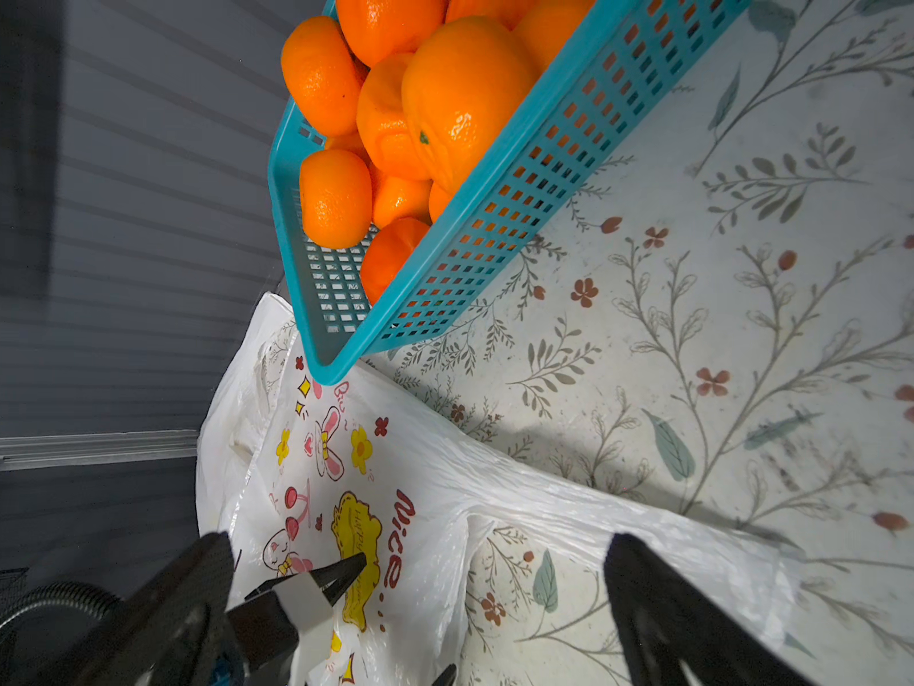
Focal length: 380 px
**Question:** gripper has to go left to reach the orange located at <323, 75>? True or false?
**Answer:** True

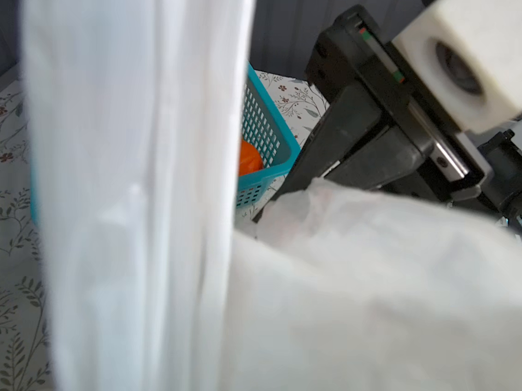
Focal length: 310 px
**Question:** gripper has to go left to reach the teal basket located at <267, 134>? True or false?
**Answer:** True

